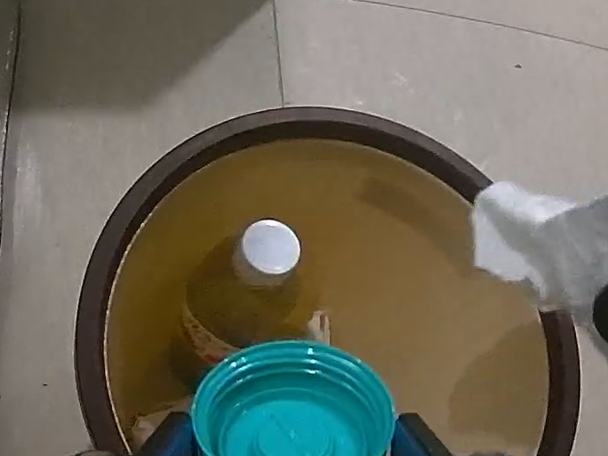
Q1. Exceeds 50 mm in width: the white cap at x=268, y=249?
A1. no

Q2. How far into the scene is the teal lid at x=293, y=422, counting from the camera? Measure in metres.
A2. 0.160 m

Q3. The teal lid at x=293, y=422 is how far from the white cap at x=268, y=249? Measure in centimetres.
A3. 19.2 cm

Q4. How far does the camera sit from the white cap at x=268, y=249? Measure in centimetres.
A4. 34.5 cm

